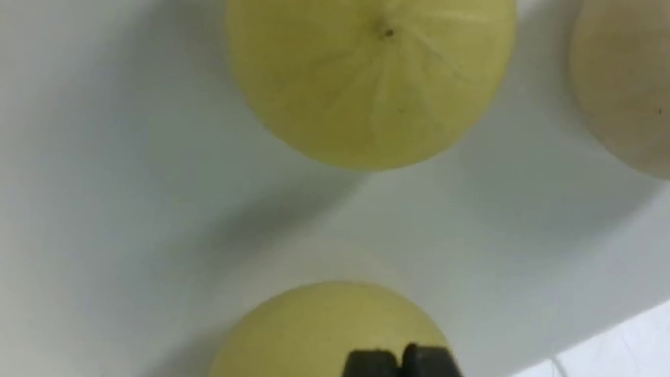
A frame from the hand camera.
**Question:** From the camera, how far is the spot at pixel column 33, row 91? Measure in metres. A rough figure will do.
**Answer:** 0.18 metres.

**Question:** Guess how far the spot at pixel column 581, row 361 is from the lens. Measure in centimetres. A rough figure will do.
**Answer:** 21 centimetres.

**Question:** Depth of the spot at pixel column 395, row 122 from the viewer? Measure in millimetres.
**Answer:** 154 millimetres.

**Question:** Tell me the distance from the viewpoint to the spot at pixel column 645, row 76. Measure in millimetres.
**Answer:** 164 millimetres.

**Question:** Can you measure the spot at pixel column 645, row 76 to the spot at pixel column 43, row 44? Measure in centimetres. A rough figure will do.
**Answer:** 11 centimetres.

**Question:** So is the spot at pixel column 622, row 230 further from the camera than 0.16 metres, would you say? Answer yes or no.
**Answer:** Yes.

